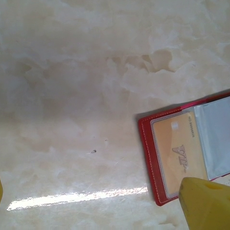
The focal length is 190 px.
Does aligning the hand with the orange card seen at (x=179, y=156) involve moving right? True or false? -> true
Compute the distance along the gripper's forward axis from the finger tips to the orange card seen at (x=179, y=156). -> about 0.106 m
